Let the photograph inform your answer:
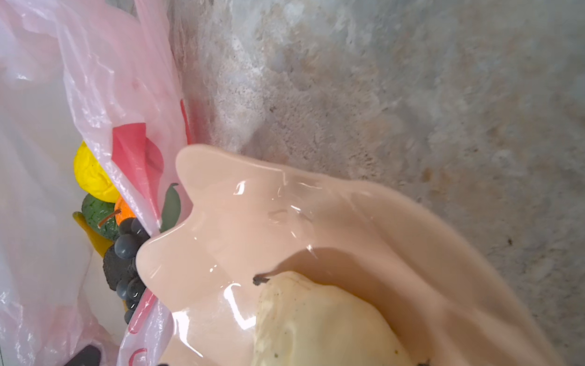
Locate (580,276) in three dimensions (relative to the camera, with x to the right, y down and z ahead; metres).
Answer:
(0.088, 0.027, 0.095)

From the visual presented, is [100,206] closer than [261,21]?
No

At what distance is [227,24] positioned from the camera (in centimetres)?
20.7

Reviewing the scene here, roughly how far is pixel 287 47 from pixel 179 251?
122 millimetres

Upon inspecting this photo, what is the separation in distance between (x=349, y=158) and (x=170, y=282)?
13.0 centimetres

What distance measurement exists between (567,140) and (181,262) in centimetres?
18.1

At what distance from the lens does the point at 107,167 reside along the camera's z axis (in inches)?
6.88

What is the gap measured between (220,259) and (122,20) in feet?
0.472

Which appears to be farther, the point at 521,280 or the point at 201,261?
the point at 201,261

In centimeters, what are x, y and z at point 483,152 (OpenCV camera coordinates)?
(6.6, -1.0, 11.0)

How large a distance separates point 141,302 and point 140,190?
0.083m

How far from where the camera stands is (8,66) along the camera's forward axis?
240 millimetres

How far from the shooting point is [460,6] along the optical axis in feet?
0.363

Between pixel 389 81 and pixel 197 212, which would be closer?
pixel 389 81

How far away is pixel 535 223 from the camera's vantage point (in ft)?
0.334

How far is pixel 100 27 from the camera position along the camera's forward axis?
0.178 meters

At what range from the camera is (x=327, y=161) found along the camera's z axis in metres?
0.162

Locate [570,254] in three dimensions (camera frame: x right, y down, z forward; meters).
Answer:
(0.085, 0.021, 0.096)

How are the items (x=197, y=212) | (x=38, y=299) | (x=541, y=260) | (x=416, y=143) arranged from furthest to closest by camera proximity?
(x=38, y=299) → (x=197, y=212) → (x=416, y=143) → (x=541, y=260)

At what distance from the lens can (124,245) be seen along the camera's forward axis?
9.63 inches

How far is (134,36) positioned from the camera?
0.193 m

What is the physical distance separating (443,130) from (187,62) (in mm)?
205

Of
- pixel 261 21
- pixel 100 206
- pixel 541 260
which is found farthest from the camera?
pixel 100 206
